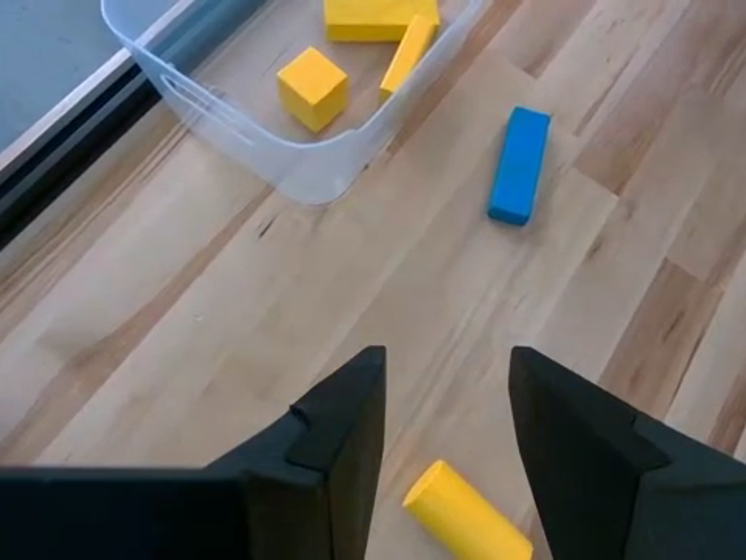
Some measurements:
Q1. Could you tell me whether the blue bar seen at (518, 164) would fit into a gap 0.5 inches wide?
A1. No.

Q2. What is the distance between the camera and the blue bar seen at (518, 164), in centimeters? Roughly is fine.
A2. 31 centimeters.

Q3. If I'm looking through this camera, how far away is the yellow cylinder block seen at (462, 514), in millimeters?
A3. 238 millimeters.

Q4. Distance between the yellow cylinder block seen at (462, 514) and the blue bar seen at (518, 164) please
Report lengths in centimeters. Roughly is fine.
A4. 20 centimeters.

